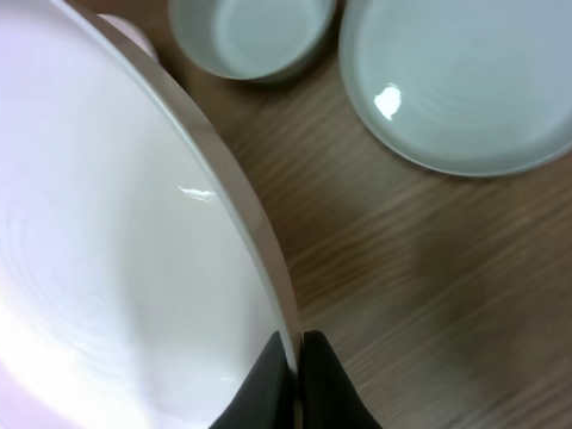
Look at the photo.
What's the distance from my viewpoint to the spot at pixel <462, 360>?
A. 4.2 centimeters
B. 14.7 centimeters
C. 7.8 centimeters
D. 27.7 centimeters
D. 27.7 centimeters
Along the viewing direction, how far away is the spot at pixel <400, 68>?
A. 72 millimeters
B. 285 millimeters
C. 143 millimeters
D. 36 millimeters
B. 285 millimeters
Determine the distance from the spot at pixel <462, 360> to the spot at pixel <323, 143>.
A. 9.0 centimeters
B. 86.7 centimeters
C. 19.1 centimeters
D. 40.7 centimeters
C. 19.1 centimeters
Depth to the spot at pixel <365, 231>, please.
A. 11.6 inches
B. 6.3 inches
A. 11.6 inches
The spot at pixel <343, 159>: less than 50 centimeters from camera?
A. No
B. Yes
B. Yes
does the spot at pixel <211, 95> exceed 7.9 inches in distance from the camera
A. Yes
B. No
A. Yes
